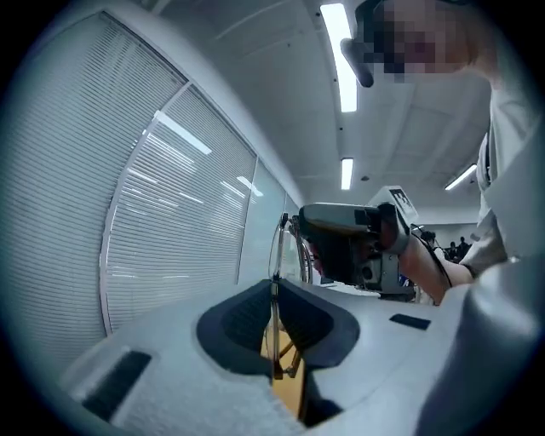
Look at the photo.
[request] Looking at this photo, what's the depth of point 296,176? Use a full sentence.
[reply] Point 296,176 appears at a camera distance of 315.9 cm.
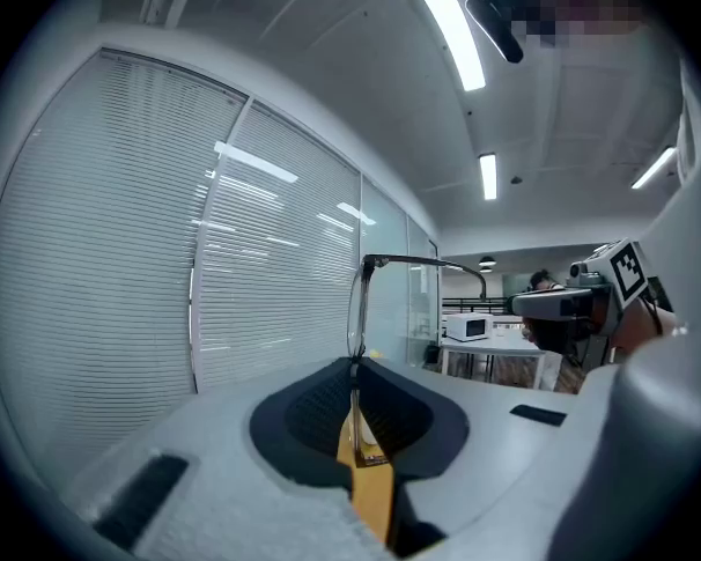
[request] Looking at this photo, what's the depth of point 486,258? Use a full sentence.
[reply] Point 486,258 appears at a camera distance of 434.2 cm.
